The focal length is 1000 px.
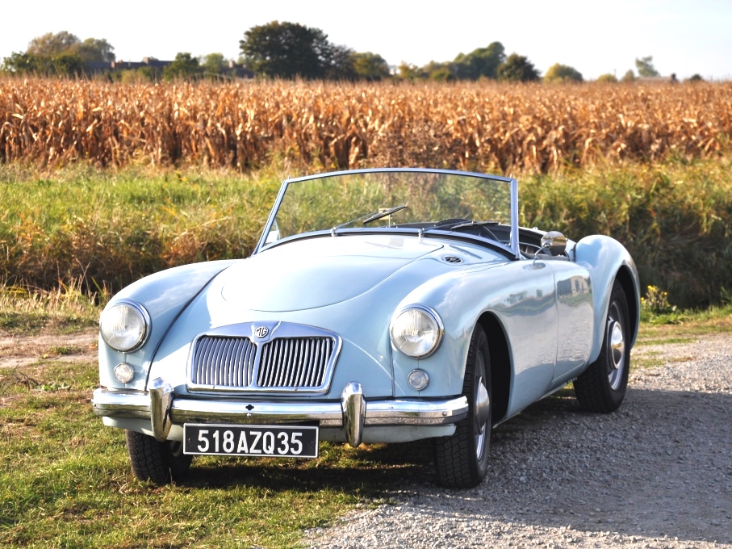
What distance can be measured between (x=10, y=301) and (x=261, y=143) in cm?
765

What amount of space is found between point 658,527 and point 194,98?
15821 mm

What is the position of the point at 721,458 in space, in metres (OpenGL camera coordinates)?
(1.75, -0.91, -4.89)

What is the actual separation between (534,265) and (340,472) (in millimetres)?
1498

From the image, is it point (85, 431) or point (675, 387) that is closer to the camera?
point (85, 431)

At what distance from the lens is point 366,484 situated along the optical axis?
430 cm

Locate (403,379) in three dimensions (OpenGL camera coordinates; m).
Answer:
(0.15, -0.41, -3.95)

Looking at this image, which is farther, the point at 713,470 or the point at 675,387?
the point at 675,387

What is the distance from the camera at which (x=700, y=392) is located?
6612 mm

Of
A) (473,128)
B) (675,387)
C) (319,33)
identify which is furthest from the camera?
(319,33)

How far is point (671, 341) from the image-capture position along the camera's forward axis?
365 inches

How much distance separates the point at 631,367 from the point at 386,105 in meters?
11.8

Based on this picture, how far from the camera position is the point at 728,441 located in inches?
207

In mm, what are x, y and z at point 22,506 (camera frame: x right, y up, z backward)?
(-1371, -925, -3982)

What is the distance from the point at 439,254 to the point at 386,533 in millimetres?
1687

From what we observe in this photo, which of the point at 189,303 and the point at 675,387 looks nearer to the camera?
the point at 189,303

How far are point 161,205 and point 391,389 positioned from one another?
9.21m

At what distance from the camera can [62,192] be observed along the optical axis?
13241mm

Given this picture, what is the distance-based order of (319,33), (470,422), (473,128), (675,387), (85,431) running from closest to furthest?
(470,422) → (85,431) → (675,387) → (473,128) → (319,33)

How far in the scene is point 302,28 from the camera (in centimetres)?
5826

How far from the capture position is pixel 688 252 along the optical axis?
13203mm

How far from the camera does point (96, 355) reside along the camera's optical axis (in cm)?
774

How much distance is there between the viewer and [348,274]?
4446 millimetres
